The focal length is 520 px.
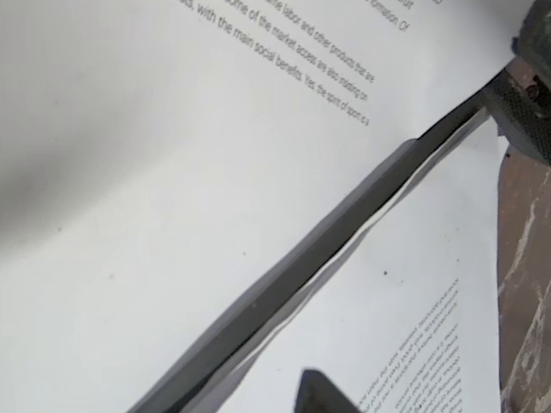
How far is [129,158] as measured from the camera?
115mm

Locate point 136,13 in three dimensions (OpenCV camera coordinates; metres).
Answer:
(-0.029, -0.039, 0.105)

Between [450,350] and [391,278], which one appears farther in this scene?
[450,350]

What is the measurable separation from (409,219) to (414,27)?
0.070m

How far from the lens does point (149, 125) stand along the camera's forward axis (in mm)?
117

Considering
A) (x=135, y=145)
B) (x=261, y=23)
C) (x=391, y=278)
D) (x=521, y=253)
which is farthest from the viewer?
(x=521, y=253)

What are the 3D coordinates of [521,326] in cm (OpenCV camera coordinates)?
(13.9, 6.3, 40.5)

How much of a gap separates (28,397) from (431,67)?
165 millimetres

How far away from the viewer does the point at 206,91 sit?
0.422 feet

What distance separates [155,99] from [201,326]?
0.064 meters

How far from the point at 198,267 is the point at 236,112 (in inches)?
1.57

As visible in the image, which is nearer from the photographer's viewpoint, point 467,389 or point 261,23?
point 261,23

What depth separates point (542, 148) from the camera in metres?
0.229

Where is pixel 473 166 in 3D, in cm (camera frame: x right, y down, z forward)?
(7.8, -1.9, 26.1)

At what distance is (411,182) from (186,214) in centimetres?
11.5

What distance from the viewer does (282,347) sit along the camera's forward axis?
17.8 cm

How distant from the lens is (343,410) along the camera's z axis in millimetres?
95

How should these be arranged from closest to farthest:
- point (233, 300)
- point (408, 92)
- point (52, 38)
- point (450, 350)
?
1. point (52, 38)
2. point (233, 300)
3. point (408, 92)
4. point (450, 350)

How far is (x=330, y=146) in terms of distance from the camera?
17.9cm

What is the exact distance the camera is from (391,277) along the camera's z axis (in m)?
0.225

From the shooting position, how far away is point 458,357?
0.304m

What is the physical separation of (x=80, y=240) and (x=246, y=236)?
0.056 meters

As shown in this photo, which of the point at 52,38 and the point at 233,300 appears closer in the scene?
the point at 52,38
